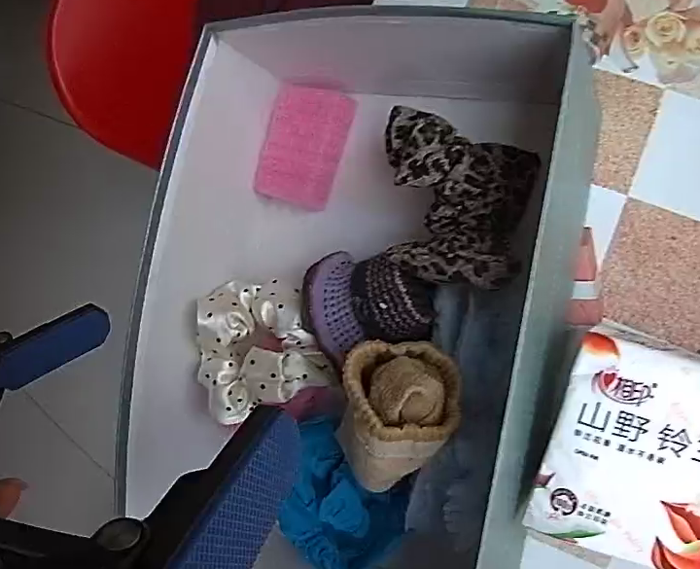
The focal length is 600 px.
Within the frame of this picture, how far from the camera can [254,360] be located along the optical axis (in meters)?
0.319

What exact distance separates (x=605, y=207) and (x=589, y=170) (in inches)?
0.94

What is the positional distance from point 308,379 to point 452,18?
0.189m

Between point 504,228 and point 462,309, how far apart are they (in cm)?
5.3

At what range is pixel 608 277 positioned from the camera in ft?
0.935

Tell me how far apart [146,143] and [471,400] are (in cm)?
63.6

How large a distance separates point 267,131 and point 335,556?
256 millimetres

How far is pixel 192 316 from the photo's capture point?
347 mm

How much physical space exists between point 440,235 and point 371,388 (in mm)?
74

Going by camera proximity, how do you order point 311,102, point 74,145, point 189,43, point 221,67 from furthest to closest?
point 74,145
point 189,43
point 311,102
point 221,67

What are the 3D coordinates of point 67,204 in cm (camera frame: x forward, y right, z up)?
(149.2, -78.0, 19.4)

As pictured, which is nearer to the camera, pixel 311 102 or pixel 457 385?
pixel 457 385

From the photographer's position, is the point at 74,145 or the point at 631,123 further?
the point at 74,145

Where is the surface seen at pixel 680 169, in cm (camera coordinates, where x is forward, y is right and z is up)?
(26.9, 16.7, 5.9)

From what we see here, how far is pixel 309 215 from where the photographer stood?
0.374 m

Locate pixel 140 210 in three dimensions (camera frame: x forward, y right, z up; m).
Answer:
(1.328, -0.494, 0.159)

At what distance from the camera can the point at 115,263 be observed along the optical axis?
4.477 ft

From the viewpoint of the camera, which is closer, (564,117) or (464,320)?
(564,117)

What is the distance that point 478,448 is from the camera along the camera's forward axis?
257mm

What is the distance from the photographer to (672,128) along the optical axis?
0.271 metres

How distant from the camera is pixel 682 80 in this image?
0.882 feet

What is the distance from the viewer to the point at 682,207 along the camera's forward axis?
267 mm

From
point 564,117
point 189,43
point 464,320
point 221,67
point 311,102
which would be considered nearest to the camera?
point 564,117
